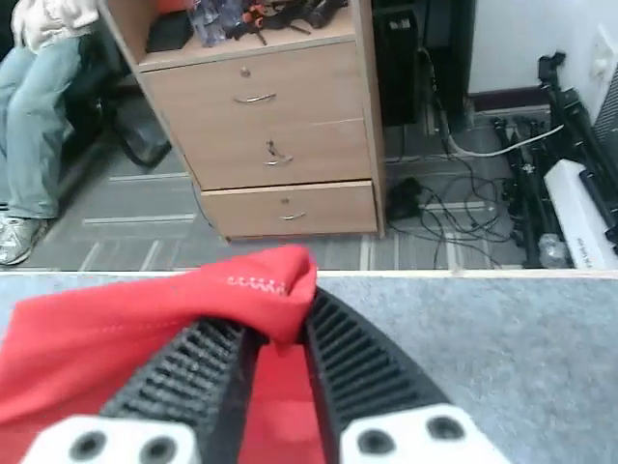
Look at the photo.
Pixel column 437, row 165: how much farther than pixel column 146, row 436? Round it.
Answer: about 1.5 metres
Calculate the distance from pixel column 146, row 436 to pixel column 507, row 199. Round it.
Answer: about 1.4 metres
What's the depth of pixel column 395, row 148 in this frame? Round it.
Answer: about 1.6 metres
